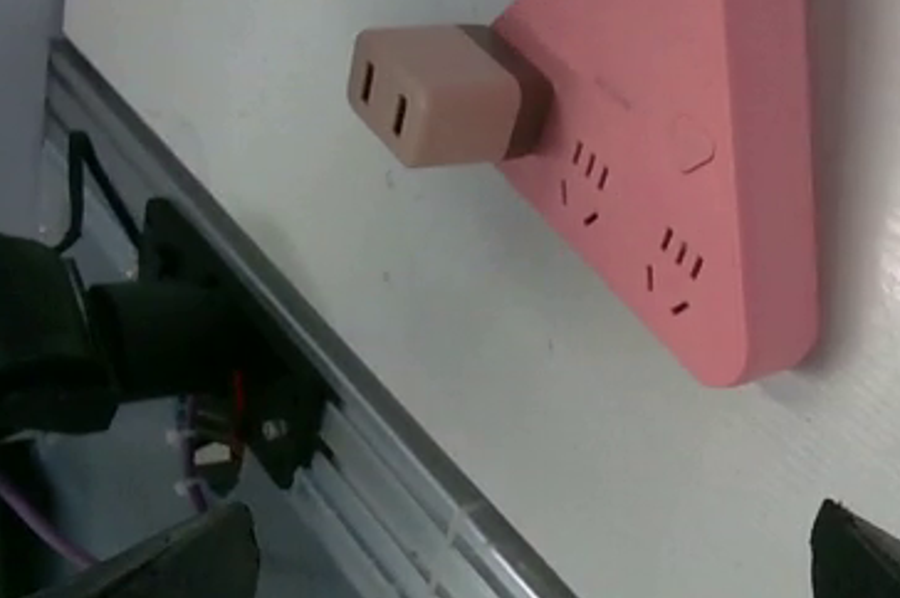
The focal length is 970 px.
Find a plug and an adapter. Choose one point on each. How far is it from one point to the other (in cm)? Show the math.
Plug: pixel (448, 95), depth ≈ 26.3 cm
Adapter: pixel (634, 95), depth ≈ 25.9 cm
Offset in the image plane ≈ 5.0 cm
Depth offset = 26.3 − 25.9 = 0.4 cm
Straight-line distance = √(offset in the image plane² + depth offset²) = √(5.0² + 0.4²) = 5.0 cm
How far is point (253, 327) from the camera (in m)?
0.495
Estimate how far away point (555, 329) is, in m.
0.351
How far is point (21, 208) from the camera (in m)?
0.726
